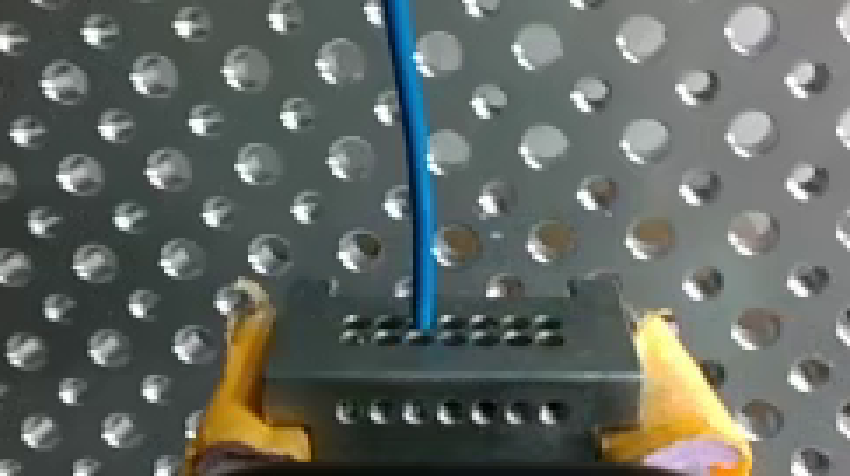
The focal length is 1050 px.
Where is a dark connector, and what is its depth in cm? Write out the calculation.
Pixel: (445, 369)
Edge pixels: (267, 371), (638, 371)
Size in pixels = 638 − 267 = 371 px
True size ≈ 4.0 cm
Depth = focal length × true size ÷ size in pixels = 1050 × 4.0 ÷ 371 = 11.3 cm
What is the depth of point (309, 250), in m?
0.22
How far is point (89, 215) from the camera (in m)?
0.23
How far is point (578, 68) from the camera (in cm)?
20.7
